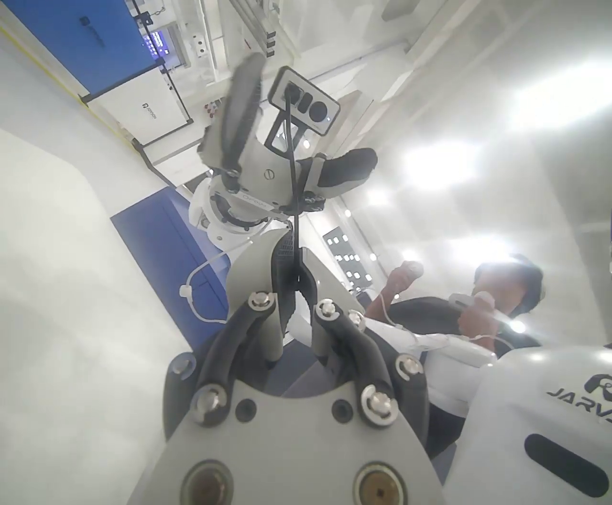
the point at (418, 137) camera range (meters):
4.63
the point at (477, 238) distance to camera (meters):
4.37
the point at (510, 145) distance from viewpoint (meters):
3.33
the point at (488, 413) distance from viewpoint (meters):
0.24
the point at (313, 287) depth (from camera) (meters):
0.11
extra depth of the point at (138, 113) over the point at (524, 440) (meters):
3.16
